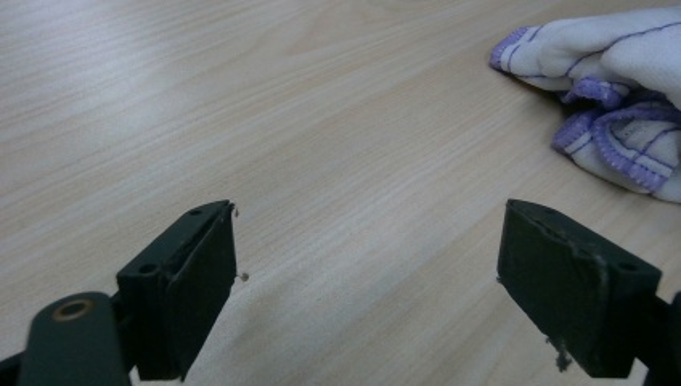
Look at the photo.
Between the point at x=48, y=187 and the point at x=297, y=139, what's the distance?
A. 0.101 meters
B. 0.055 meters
A. 0.101 meters
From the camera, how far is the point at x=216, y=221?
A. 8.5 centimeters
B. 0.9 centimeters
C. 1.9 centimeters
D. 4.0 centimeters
A. 8.5 centimeters
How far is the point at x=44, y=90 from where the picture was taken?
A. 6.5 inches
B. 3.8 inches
A. 6.5 inches
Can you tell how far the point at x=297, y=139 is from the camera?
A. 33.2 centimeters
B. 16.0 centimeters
B. 16.0 centimeters
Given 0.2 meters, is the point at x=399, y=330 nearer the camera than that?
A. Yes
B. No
A. Yes
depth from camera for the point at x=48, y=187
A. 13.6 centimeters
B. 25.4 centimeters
A. 13.6 centimeters
